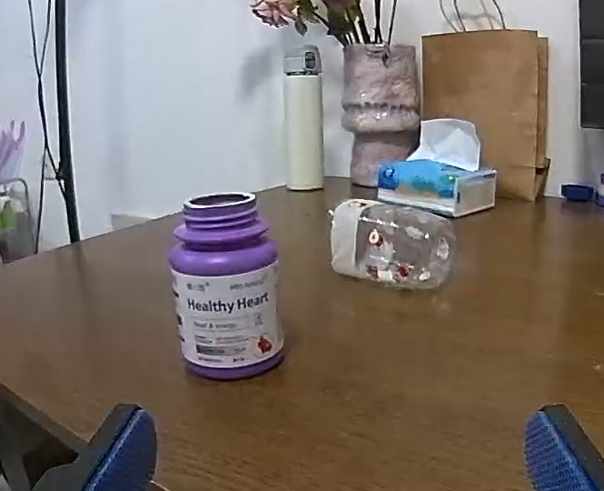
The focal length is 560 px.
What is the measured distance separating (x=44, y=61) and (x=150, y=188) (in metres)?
0.682

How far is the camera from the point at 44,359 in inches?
13.48

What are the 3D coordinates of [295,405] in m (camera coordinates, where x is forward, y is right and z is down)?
(0.284, -0.004, 0.084)

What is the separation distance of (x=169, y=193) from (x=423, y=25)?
2.595ft

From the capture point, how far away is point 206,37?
1220mm

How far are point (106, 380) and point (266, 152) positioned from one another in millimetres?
924

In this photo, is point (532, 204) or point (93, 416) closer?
point (93, 416)

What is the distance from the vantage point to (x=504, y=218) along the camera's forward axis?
681 mm

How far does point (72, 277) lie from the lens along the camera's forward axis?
51.0 centimetres

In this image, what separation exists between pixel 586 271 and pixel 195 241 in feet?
1.195

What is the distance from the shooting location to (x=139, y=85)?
54.90 inches

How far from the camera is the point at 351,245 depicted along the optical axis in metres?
0.448

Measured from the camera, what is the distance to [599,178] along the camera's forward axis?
798 mm

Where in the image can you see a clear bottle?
[391, 245]

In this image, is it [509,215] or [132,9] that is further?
[132,9]

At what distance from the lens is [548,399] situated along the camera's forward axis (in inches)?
10.63

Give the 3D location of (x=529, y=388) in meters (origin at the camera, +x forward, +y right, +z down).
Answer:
(0.284, 0.125, 0.079)

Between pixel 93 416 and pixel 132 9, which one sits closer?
pixel 93 416
